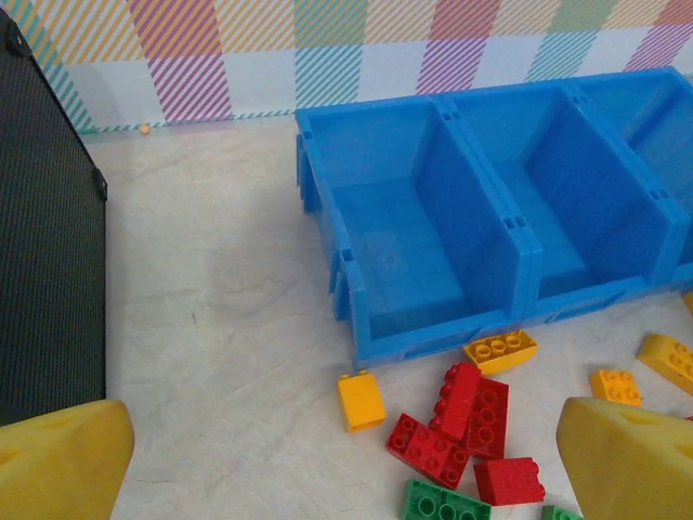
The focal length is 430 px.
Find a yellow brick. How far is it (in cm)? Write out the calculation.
Location: (360, 394)
Opposite edges: (355, 374), (367, 427)
Apparent size = √((367 - 355)² + (427 - 374)²) = 54 px
Physical size ≈ 4.3 cm
Distance from the camera = focal length · physical size / apparent size = 430 · 4.3 / 54 = 34.2 cm
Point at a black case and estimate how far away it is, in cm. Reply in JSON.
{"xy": [51, 183], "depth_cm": 32.0}
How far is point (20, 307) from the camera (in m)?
0.245
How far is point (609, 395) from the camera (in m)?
0.383
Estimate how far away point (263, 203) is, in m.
0.490
